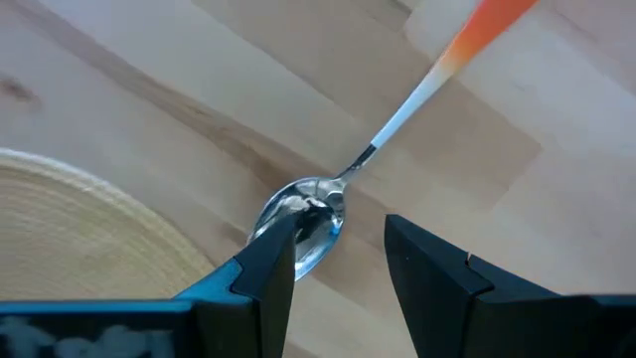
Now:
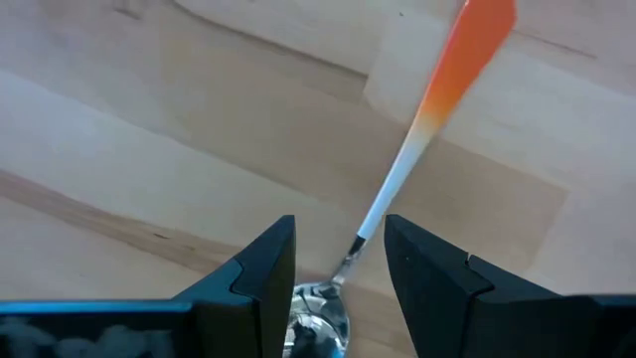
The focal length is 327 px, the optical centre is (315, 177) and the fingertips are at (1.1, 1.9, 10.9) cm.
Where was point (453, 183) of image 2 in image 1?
[455, 120]
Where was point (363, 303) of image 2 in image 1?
[359, 206]
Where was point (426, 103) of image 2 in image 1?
[453, 48]
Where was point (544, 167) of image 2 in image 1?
[530, 124]
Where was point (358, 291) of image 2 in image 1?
[357, 194]
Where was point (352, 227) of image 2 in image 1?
[367, 136]
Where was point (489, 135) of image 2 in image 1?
[495, 87]
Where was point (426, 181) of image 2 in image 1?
[434, 114]
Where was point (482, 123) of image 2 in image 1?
[493, 75]
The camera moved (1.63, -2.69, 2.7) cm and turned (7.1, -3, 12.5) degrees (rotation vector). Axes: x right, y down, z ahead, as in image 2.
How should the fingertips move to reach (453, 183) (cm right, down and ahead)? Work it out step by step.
Same point in image 1: (455, 120)
Lens distortion: small
With the camera's turn undone = (455, 120) rotated by (-7.1, 3, -12.5) degrees = (461, 129)
Disparity in y = 129 - 183 = -54 px
Pixels from centre = 129 - 177 = -48 px
Depth = (focal length × move down - pixels from centre × move ahead) / disparity = (327 × (-2.69) - (-48) × 2.7) / (-54) = (-879.63 - (-129.6)) / (-54) = -750.03 / (-54) = 13.9 cm
Right of the camera = (x - centre x) × depth / focal length = (453 - 315) × 13.9 / 327 = 5.9 cm
Down from the camera = (y - centre y) × depth / focal length = (183 - 177) × 13.9 / 327 = 0.3 cm
From the fingertips = (right, down, depth) - fingertips = (5.9, 0.3, 13.9) - (1.1, 1.9, 10.9) = (4.8, -1.6, 3.0) cm
Between the fingers? no
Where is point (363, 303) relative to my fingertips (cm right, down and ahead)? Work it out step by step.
Same point in image 1: (359, 206)
Lens distortion: small
With the camera's turn undone = (359, 206) rotated by (-7.1, 3, -12.5) degrees = (387, 235)
Disparity in y = 235 - 303 = -68 px
Pixels from centre = 235 - 177 = 58 px
Depth = (focal length × move down - pixels from centre × move ahead) / disparity = (327 × (-2.69) - 58 × 2.7) / (-68) = (-879.63 - 156.6) / (-68) = -1036.23 / (-68) = 15.2 cm
Right of the camera = (x - centre x) × depth / focal length = (363 - 315) × 15.2 / 327 = 2.2 cm
Down from the camera = (y - centre y) × depth / focal length = (303 - 177) × 15.2 / 327 = 5.9 cm
From the fingertips = (right, down, depth) - fingertips = (2.2, 5.9, 15.2) - (1.1, 1.9, 10.9) = (1.1, 4.0, 4.3) cm
Between the fingers? no
